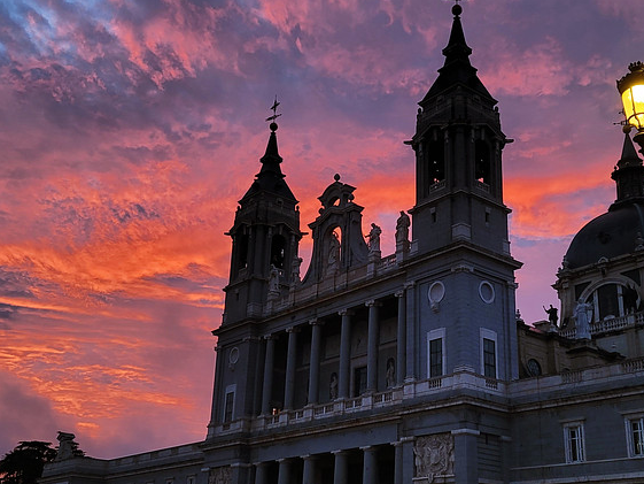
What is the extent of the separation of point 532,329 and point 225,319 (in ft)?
81.0

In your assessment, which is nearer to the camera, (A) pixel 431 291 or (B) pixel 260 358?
(A) pixel 431 291

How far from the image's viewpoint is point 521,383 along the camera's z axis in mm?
45371

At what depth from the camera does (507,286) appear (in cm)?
4935

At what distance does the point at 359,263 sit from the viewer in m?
56.7

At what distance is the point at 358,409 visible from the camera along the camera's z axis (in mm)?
51182

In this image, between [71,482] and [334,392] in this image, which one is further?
[71,482]

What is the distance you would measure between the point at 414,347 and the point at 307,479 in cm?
1173

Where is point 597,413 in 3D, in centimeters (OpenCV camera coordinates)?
(1397, 868, 4068)

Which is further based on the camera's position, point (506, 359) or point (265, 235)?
point (265, 235)

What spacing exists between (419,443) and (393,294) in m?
10.6

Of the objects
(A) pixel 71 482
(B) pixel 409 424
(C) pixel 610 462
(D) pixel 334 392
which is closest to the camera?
(C) pixel 610 462

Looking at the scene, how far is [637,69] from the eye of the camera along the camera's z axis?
13.7 metres

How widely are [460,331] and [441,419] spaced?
5032 mm

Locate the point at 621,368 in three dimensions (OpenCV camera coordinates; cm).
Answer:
(1513, 639, 4045)

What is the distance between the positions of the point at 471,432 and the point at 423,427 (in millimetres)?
3401

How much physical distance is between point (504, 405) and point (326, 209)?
73.8ft

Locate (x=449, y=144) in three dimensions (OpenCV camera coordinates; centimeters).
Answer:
(801, -610, 5094)

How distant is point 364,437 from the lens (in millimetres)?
49937

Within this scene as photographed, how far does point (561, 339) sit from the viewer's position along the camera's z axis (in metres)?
62.0

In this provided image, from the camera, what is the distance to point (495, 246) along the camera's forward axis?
49.7 metres

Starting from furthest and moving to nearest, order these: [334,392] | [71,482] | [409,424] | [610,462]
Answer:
[71,482] > [334,392] > [409,424] > [610,462]

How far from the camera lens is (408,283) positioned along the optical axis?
5084cm
